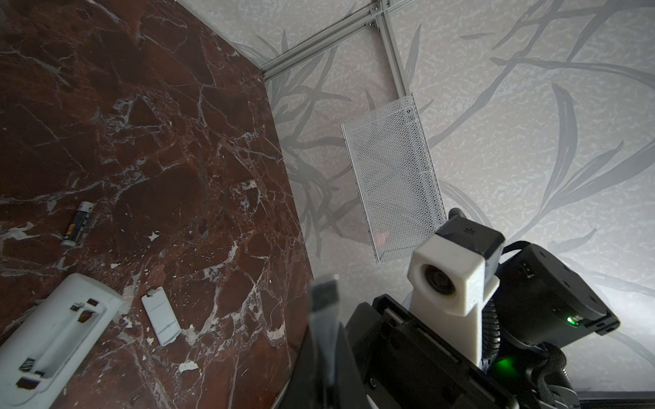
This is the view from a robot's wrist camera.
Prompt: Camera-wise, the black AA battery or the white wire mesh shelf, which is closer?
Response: the black AA battery

